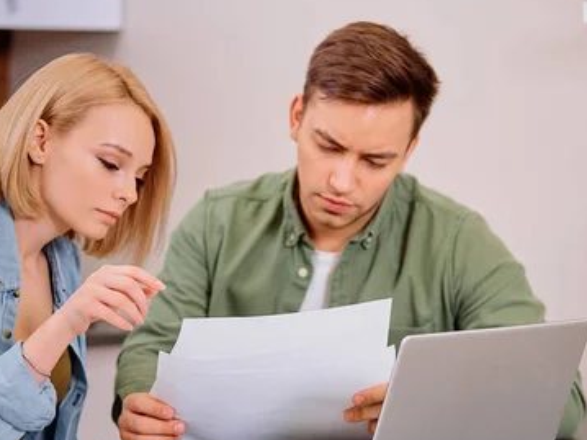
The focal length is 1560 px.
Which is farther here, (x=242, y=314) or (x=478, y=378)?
(x=242, y=314)

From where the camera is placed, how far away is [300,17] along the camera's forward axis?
10.4 ft

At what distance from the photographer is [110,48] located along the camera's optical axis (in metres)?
3.71

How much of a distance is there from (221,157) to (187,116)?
161mm

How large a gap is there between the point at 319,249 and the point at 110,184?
462mm

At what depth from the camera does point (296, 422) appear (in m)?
1.97

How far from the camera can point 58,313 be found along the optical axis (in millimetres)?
1823

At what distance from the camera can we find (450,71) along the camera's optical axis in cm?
283

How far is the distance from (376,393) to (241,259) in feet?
1.63

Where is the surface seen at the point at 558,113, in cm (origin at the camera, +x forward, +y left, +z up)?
(263, -45, 18)

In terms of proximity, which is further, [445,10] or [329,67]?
[445,10]

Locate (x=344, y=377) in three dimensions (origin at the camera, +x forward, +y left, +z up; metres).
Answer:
(1.92, -0.06, -0.19)

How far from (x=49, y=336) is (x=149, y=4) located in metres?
1.86

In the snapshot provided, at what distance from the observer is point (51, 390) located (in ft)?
6.11

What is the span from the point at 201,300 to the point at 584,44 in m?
0.78

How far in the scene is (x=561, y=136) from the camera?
104 inches

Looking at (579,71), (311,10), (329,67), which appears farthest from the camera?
(311,10)

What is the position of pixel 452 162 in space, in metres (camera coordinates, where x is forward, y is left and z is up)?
(2.84, -0.29, 0.10)

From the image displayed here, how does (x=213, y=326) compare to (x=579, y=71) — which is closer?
(x=213, y=326)

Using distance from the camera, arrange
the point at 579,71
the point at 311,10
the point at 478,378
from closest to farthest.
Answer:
the point at 478,378
the point at 579,71
the point at 311,10

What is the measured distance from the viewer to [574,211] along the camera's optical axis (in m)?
2.62

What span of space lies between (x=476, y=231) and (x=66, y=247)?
0.62 meters

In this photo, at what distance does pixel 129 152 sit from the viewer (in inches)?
78.4
